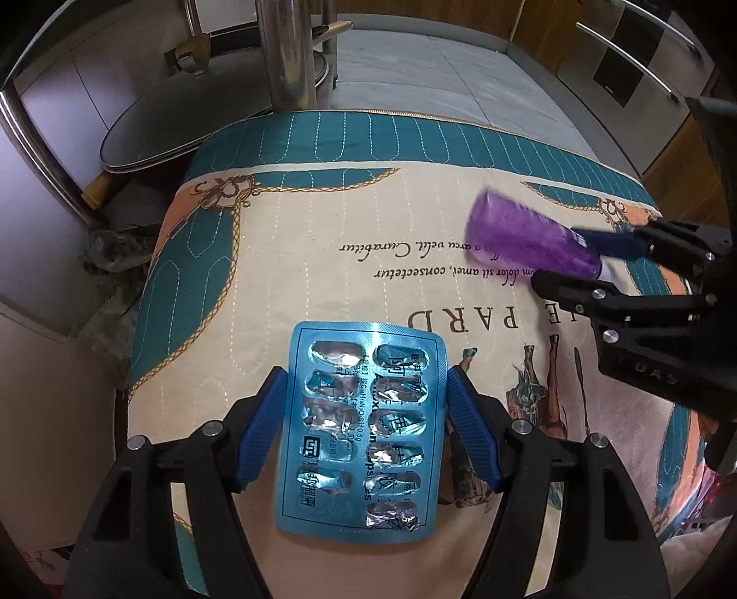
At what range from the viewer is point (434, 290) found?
0.141 meters

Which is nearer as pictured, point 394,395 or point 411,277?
point 394,395

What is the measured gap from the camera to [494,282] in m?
0.145

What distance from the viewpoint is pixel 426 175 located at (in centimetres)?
16.8

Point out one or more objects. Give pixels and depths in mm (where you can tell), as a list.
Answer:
- quilted cloth (369, 258): 145 mm
- empty pill pack (362, 429): 104 mm
- wide glass lid (184, 120)

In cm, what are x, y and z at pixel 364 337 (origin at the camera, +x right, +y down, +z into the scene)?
(-0.1, 1.4, 11.6)

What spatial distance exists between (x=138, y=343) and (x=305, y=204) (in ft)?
0.413

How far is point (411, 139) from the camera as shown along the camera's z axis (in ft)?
0.587

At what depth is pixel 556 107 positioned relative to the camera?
2.345 feet

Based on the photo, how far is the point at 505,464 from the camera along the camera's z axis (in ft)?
0.204

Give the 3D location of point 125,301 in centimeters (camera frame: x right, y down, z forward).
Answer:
(-32.2, -0.1, 27.9)

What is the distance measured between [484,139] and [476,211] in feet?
0.340

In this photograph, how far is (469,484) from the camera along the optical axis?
0.105m

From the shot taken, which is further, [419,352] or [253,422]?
[419,352]

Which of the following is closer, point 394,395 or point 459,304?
point 394,395

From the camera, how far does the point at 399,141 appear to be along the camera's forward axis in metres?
0.177

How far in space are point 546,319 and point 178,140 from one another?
0.328 metres

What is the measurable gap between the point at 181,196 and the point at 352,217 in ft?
0.398
